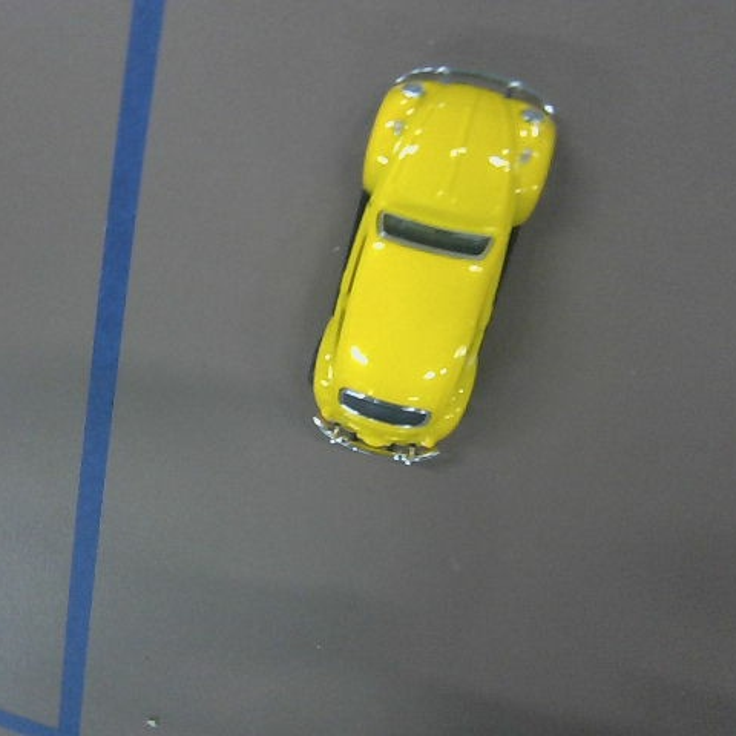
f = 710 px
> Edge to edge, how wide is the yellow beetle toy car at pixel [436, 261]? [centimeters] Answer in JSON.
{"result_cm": 4.2}
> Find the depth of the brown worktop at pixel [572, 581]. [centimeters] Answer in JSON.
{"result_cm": 24.6}
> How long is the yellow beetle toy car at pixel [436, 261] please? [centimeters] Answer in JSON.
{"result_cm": 11.3}
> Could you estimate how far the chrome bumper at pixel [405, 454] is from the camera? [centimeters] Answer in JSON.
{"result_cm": 22.0}
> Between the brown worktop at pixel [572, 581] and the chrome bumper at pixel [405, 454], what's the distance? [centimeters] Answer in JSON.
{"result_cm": 8.2}
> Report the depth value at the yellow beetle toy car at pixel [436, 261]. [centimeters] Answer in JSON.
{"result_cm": 19.2}
